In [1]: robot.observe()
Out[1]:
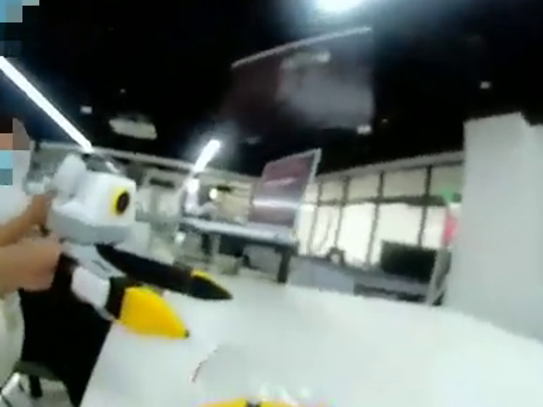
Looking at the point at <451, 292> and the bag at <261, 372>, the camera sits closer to the bag at <261, 372>.
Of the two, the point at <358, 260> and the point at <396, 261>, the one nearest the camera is the point at <396, 261>.
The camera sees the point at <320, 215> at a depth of 5.70m.
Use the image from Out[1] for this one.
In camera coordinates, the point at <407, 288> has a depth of 2.55m.
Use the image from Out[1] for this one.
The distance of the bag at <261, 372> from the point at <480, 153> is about 3.23m.
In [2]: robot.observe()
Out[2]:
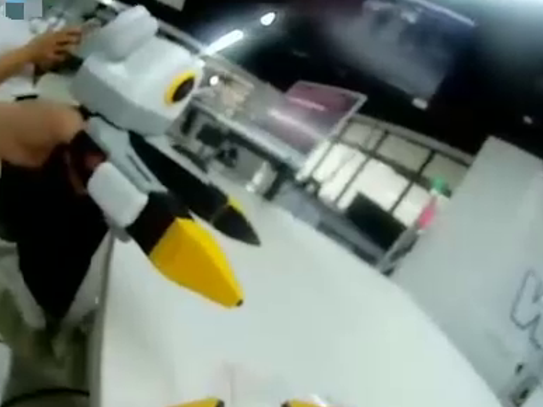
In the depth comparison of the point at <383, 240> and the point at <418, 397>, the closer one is the point at <418, 397>.
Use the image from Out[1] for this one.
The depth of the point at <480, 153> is 2.51m.
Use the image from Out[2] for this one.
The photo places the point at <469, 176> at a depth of 2.63m.
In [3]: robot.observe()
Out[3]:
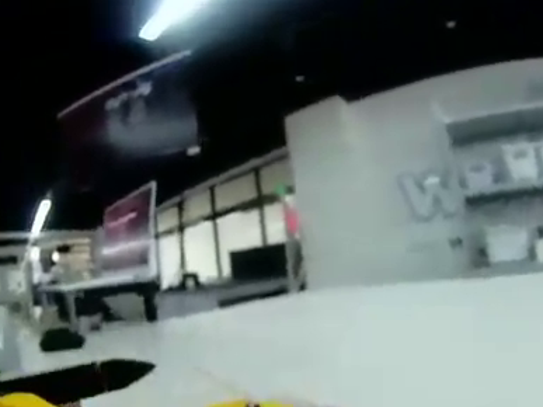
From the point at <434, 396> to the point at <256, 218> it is 4.31m.
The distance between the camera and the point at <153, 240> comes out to 0.71m.
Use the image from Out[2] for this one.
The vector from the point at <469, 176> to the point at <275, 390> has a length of 3.26m.
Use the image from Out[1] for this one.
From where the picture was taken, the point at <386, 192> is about 4.54m away.
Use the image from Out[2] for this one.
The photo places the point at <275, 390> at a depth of 0.16m.
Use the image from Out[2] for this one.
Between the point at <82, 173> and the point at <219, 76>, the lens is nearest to the point at <82, 173>.
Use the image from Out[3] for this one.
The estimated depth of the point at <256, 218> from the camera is 4.48m.
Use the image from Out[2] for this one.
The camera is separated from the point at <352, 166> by 4.77m.
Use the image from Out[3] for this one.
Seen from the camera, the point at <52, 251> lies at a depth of 4.72m.
